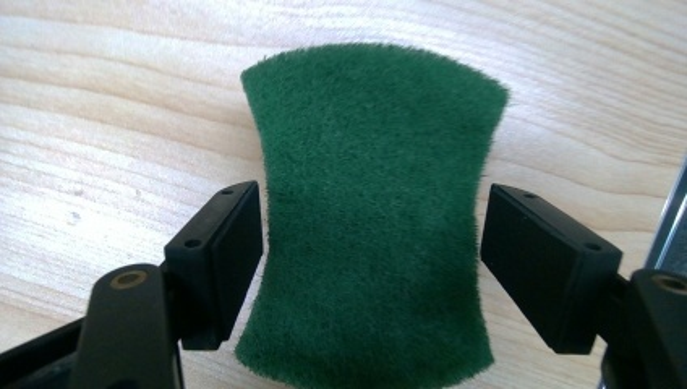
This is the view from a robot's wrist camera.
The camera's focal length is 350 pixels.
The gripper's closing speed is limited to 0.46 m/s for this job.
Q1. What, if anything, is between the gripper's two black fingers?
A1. a green sponge-like pad

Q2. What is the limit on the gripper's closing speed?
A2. The gripper's closing speed is limited to 0.46 m/s.

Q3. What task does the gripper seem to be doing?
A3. grasping or releasing a sponge-like pad

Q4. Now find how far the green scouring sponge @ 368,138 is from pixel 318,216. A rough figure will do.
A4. 24 millimetres.

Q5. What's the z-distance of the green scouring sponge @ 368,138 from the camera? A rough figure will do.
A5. 90 millimetres.

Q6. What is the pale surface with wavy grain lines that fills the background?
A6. It is a light wooden or wood-look surface, like a tabletop.

